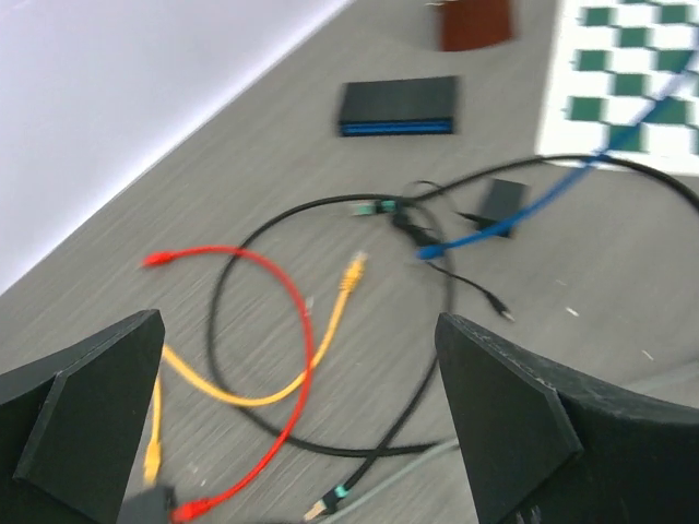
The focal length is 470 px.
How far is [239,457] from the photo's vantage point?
0.421m

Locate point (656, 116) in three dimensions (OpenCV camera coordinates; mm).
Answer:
(311, -148, 505)

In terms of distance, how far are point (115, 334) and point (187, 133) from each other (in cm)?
60.0

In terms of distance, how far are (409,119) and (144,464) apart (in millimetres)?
453

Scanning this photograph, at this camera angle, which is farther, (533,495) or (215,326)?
(215,326)

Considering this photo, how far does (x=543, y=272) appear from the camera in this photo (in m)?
0.451

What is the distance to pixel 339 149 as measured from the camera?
22.72 inches

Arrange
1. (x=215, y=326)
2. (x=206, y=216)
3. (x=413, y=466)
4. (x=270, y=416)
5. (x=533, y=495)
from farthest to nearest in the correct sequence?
1. (x=206, y=216)
2. (x=215, y=326)
3. (x=270, y=416)
4. (x=413, y=466)
5. (x=533, y=495)

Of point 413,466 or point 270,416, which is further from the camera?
point 270,416

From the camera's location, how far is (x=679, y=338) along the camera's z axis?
1.315 ft

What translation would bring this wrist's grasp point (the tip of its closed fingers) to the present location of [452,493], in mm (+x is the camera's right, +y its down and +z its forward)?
(97, 164, 229)

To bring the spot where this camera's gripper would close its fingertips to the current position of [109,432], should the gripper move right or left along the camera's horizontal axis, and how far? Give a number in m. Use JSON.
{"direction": "left", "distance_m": 0.039}

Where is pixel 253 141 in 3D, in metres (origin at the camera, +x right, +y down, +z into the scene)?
(-0.127, -0.159, 0.614)

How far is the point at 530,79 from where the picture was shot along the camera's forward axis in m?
0.568

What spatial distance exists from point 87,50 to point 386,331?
46.1 centimetres

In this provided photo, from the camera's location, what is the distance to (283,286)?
499mm

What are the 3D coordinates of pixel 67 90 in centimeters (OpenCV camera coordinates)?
(-33.1, -20.2, 52.2)

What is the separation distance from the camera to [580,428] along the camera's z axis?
0.250 feet

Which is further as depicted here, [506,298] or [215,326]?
[215,326]

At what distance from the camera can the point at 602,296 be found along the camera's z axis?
1.409 feet

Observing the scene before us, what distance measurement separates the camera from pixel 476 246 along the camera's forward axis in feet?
1.568

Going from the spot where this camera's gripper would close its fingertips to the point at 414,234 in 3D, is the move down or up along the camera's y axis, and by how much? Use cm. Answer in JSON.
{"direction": "up", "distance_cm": 4.7}

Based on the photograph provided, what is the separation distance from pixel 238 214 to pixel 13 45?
0.295 metres

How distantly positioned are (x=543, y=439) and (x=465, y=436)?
0.139 ft

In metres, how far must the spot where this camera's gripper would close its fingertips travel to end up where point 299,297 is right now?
0.342

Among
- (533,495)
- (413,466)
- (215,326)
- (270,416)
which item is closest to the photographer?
(533,495)

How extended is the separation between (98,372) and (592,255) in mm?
447
